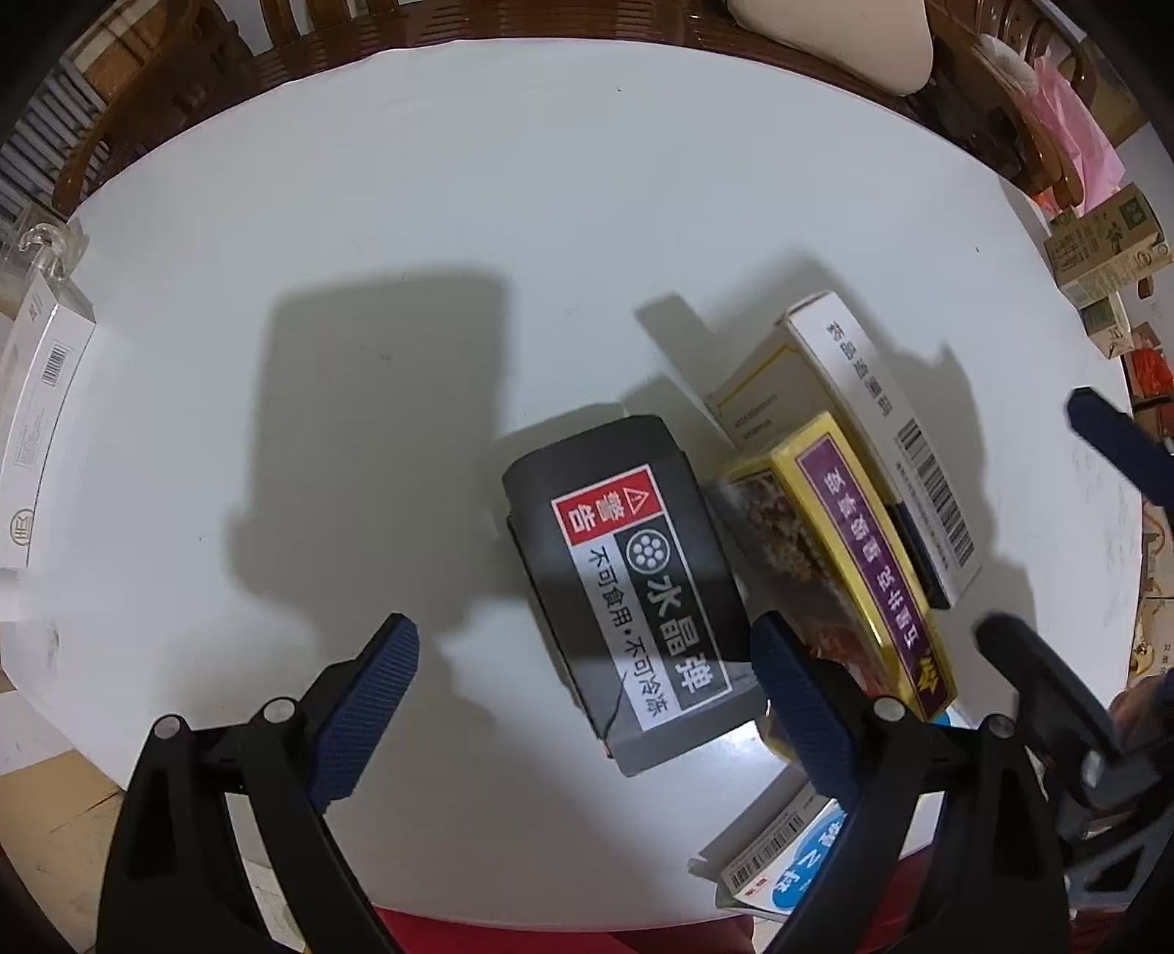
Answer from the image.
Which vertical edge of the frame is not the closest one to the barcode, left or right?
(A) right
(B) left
(B)
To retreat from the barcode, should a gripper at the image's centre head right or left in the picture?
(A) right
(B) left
(B)
